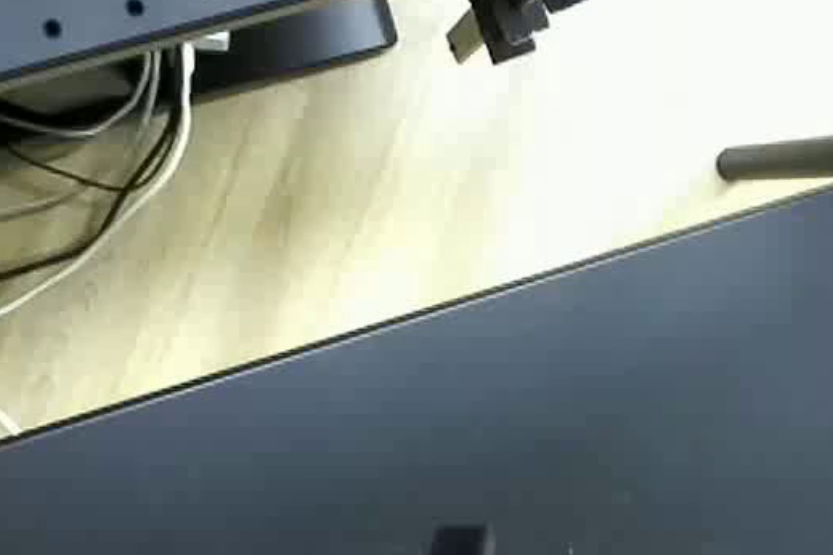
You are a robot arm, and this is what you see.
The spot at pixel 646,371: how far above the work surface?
Approximately 0 millimetres
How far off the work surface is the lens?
Approximately 564 millimetres
